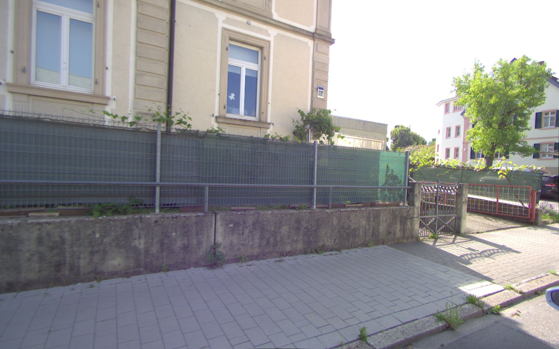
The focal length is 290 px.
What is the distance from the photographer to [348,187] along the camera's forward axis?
538 centimetres

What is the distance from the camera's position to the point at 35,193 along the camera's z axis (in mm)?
3177

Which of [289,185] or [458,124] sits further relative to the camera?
[458,124]

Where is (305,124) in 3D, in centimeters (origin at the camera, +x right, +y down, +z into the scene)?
(72, -153, 873)

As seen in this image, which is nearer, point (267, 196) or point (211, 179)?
point (211, 179)

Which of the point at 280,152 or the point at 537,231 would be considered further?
the point at 537,231

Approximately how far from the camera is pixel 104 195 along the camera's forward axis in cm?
351

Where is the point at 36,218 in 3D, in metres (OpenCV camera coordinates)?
(-2.57, 0.43, 3.00)

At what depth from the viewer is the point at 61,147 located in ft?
10.7

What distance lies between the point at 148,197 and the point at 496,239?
7.18 meters

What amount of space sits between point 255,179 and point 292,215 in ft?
2.70

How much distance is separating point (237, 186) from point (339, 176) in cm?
203

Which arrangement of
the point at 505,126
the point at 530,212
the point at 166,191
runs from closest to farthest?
1. the point at 166,191
2. the point at 530,212
3. the point at 505,126

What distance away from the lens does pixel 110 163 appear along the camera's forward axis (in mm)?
3506

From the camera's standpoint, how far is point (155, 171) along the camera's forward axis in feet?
12.3

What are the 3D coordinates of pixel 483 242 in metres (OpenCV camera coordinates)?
(4.21, 1.32, 5.98)

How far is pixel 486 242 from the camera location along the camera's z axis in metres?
6.00

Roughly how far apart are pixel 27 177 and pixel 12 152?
33cm

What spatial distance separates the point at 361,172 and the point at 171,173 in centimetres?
349

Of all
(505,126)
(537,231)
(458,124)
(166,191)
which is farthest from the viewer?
(458,124)

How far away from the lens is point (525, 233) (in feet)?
23.4

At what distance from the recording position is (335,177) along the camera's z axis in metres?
5.25

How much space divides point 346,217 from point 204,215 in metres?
2.58
